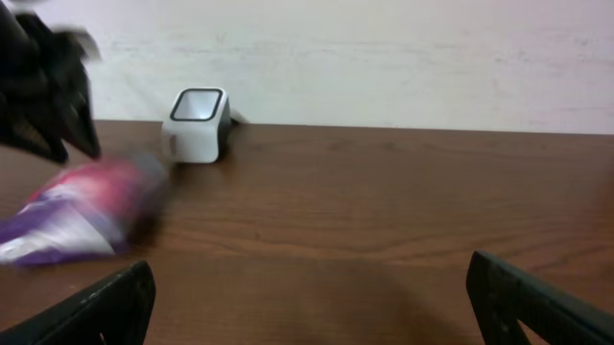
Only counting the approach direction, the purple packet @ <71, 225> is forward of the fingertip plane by 16.9 cm.
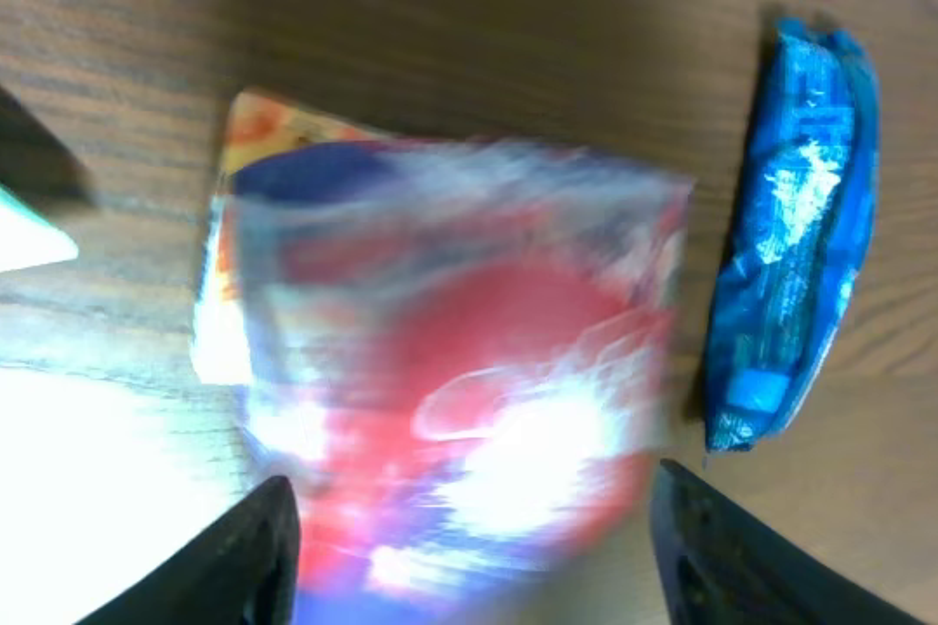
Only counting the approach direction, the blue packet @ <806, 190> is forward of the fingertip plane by 16.0 cm.
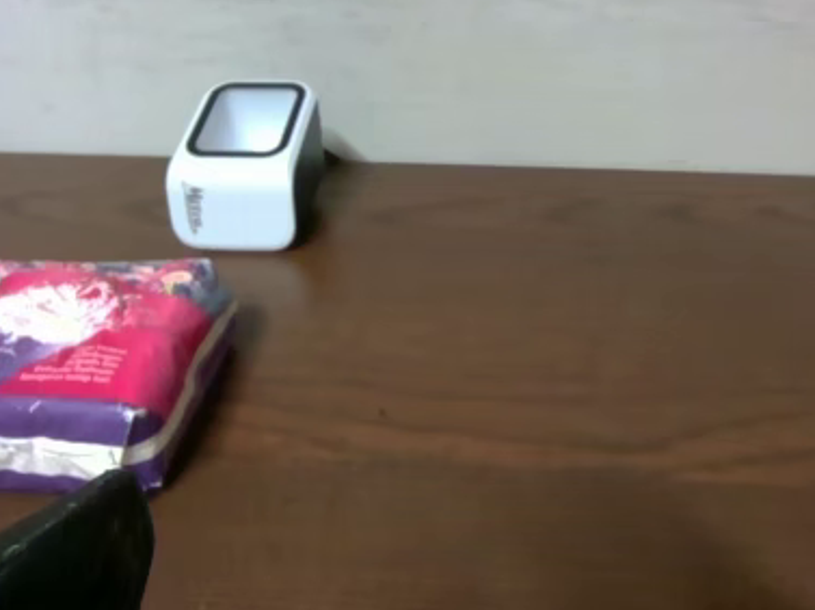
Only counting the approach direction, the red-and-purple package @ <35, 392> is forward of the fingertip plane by 16.4 cm.
